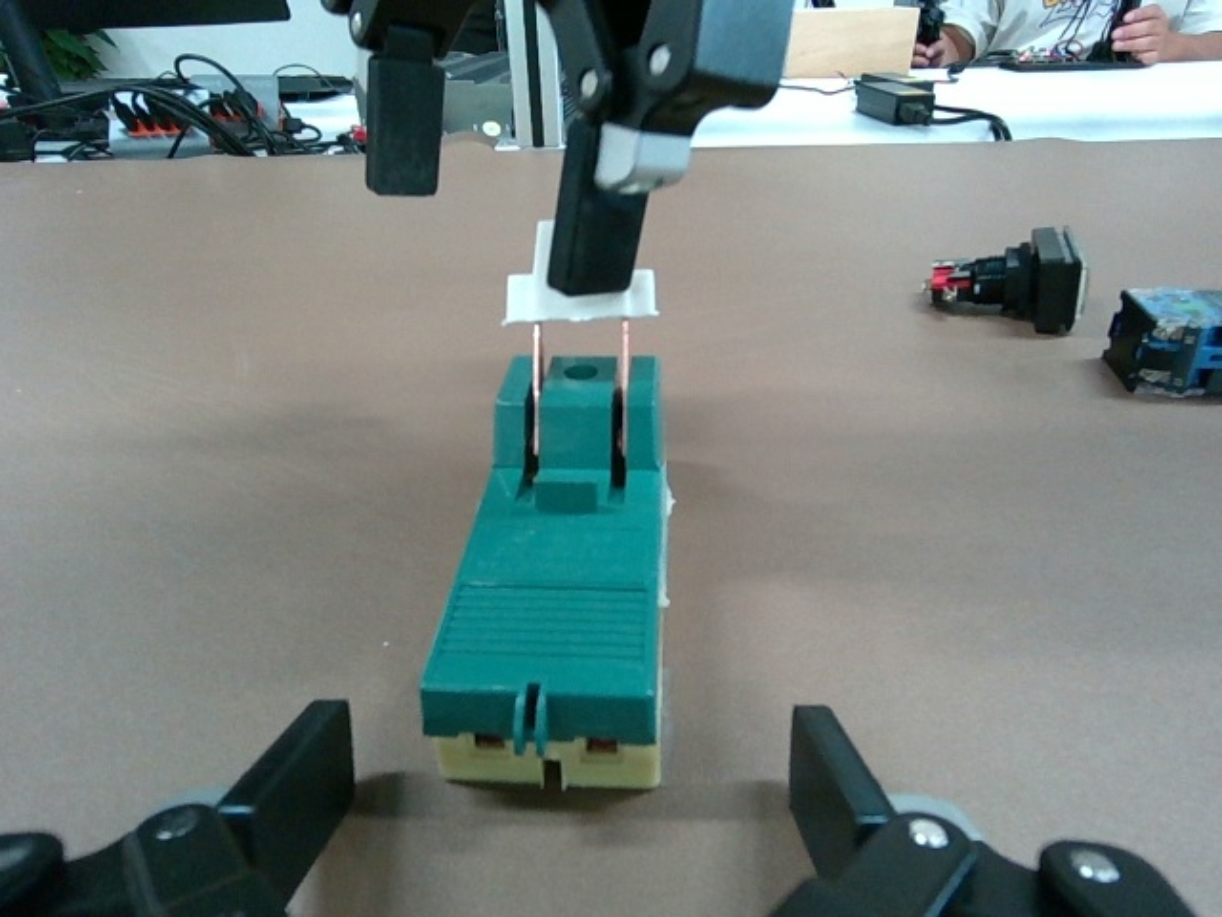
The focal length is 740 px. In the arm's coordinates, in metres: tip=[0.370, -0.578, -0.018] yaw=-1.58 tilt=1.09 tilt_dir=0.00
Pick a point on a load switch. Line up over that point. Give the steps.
Load switch: at (552, 597)
Spot straight below the gripper: (570, 746)
Offset right in the image ~ -0.002 m
Offset up in the image ~ 0.008 m
Image right, in the arm's axes = (cos(yaw), sin(yaw)) = (cos(-1.58), sin(-1.58)) = (-0.009, -1.000)
Image up, in the arm's axes = (-sin(yaw), cos(yaw)) = (1.000, -0.009)
Move = offset right * image right + offset up * image up = -0.002 * (-0.009, -1.000) + 0.008 * (1.000, -0.009) = (0.008, 0.002) m
New position = tip + move = (0.370, -0.578) + (0.008, 0.002) = (0.378, -0.576) m
Distance to move = sqrt(0.008**2 + 0.002**2) = 0.008 m
Lined up before the move (within 0.02 m)? 0.008 < 0.02, so yes
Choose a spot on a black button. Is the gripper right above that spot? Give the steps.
Black button: at (1011, 283)
Spot straight below the gripper: (570, 746)
Offset right in the image ~ 0.188 m
Offset up in the image ~ 0.217 m
Image right, in the arm's axes = (cos(yaw), sin(yaw)) = (cos(-1.58), sin(-1.58)) = (-0.009, -1.000)
Image up, in the arm's axes = (-sin(yaw), cos(yaw)) = (1.000, -0.009)
Move = offset right * image right + offset up * image up = 0.188 * (-0.009, -1.000) + 0.217 * (1.000, -0.009) = (0.215, -0.190) m
New position = tip + move = (0.370, -0.578) + (0.215, -0.190) = (0.585, -0.768) m
Distance to move = sqrt(0.215**2 + (-0.190)**2) = 0.287 m
Lined up (within 0.02 m)? 0.287 >= 0.02, so no
